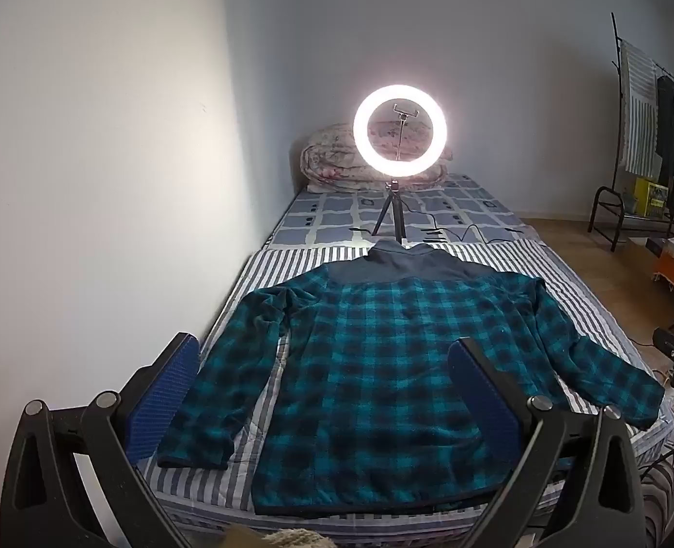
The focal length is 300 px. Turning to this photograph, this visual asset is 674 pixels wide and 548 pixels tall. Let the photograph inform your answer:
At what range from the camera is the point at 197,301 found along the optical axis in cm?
57.5

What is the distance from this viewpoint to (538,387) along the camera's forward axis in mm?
383

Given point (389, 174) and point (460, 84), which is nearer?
point (389, 174)

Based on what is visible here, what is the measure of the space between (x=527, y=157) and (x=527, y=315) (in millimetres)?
1742

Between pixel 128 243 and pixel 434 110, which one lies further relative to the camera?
pixel 434 110

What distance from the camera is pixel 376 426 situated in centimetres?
38.5

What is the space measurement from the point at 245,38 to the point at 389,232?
0.839 meters

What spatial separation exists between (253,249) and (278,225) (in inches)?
9.61

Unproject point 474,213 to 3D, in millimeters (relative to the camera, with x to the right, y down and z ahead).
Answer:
(589, -249, 1159)

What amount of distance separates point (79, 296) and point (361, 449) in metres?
0.417

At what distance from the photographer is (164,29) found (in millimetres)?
344

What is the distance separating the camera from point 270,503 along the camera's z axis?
10.91 inches

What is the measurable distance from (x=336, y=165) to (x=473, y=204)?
687mm

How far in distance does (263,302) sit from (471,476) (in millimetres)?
498

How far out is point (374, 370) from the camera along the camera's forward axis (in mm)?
481

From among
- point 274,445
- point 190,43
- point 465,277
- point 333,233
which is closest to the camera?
point 274,445

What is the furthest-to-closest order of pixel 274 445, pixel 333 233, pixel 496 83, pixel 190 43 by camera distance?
pixel 496 83 → pixel 333 233 → pixel 190 43 → pixel 274 445

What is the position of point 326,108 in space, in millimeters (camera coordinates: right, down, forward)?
(-52, -984, 1581)

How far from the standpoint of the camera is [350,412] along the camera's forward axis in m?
0.409

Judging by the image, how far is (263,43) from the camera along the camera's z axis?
2.869 ft

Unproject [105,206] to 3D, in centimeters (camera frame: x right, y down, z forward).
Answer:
(-31.8, -8.8, 31.1)

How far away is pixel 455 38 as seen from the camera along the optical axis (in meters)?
1.297

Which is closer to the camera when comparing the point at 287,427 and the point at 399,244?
the point at 287,427
